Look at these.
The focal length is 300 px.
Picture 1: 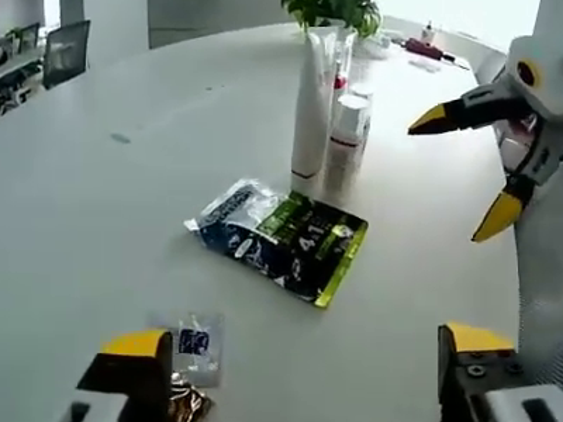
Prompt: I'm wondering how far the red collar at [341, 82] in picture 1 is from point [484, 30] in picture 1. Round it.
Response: Approx. 240 centimetres.

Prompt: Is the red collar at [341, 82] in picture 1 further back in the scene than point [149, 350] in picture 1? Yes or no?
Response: Yes.

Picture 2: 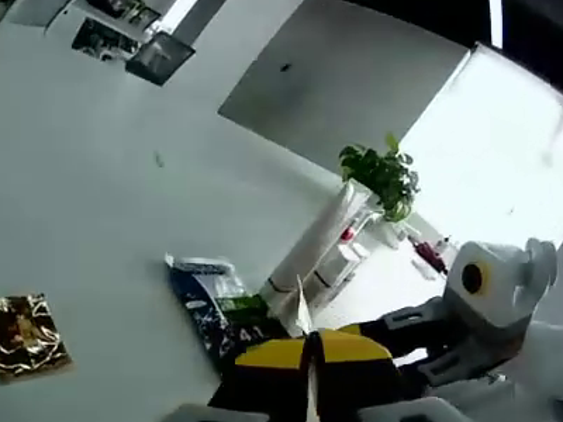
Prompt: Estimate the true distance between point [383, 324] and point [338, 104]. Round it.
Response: Approx. 306 centimetres.

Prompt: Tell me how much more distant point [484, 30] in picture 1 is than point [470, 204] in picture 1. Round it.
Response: Approx. 127 centimetres.

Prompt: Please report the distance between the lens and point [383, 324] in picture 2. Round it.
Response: Approx. 22 centimetres.

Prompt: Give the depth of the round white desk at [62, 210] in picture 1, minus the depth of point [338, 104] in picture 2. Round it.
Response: -267 centimetres.

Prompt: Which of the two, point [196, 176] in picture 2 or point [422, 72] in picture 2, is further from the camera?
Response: Point [422, 72] in picture 2.

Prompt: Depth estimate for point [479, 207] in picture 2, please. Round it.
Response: Approx. 216 centimetres.

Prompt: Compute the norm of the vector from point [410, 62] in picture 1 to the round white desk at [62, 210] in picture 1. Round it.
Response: Approx. 120 centimetres.

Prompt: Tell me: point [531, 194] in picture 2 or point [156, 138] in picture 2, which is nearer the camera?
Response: Point [156, 138] in picture 2.

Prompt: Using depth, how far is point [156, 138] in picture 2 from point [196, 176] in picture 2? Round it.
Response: Approx. 13 centimetres.

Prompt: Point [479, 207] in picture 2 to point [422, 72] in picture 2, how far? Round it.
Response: Approx. 147 centimetres.

